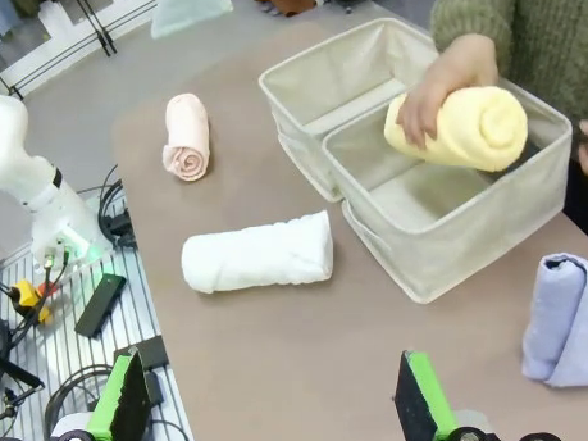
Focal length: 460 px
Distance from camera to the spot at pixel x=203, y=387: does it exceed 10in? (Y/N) Y
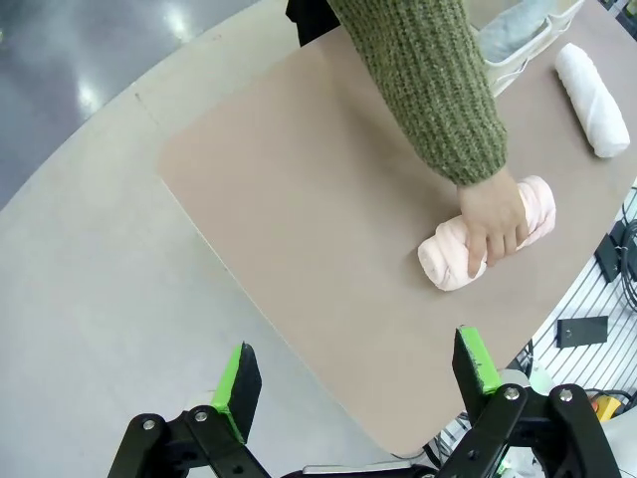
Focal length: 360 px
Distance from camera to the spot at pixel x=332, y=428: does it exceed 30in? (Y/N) Y
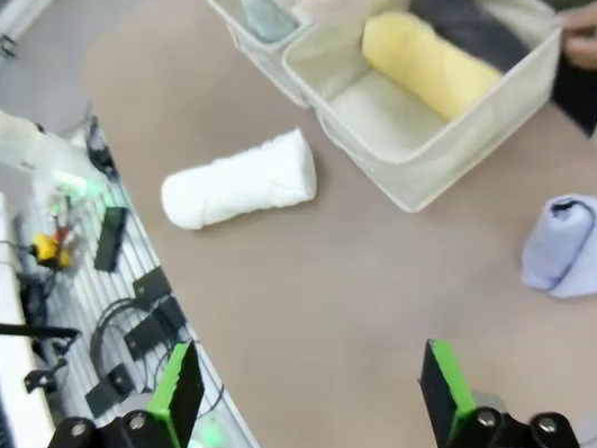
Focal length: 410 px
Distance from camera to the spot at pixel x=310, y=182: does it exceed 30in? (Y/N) N
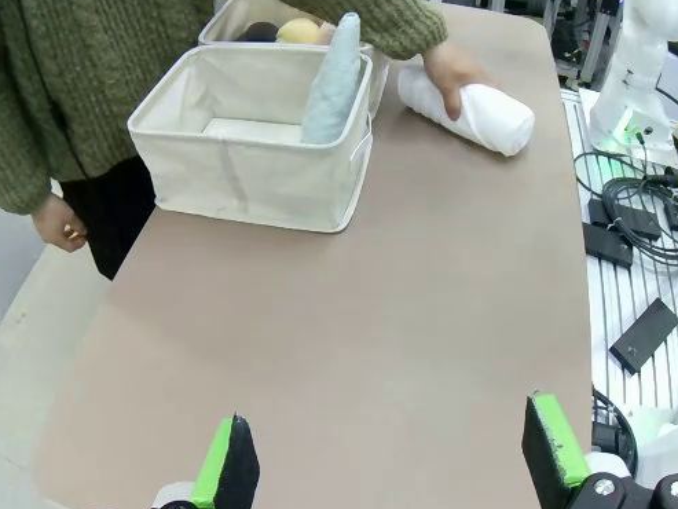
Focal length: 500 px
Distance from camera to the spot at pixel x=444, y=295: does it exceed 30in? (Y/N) N
